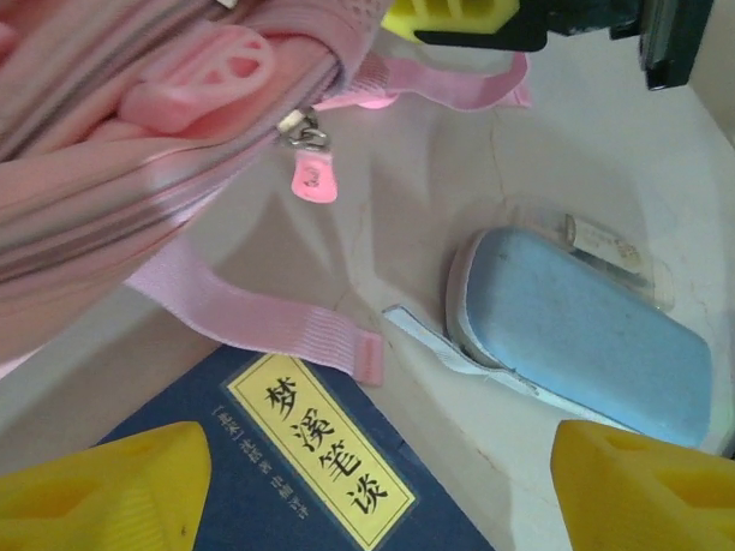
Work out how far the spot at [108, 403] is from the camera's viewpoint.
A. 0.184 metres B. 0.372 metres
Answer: A
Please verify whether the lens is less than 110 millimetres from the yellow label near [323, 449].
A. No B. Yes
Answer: A
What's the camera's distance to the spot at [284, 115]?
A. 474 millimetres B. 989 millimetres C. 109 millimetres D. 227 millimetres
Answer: C
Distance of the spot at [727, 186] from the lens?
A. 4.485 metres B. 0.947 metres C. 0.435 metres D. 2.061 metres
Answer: C
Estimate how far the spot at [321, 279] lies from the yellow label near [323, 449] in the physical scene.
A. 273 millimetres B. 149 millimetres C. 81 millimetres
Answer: C
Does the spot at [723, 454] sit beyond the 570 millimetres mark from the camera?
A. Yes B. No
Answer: B
